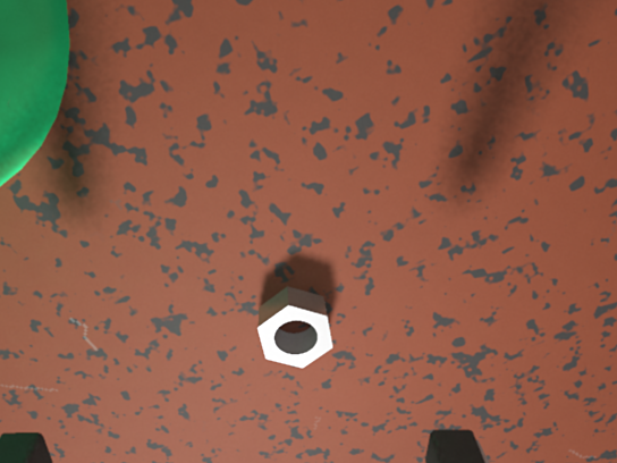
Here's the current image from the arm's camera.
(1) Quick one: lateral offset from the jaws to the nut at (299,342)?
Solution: Close to 1.3cm to the right.
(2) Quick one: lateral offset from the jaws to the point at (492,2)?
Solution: Close to 4.7cm to the right.
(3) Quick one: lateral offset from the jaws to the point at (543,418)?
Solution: Close to 8.4cm to the right.
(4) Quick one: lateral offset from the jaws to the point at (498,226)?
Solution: Close to 5.7cm to the right.
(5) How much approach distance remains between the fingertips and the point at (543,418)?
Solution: Looks like 3.8cm.
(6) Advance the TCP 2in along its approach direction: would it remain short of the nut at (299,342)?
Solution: Nope.
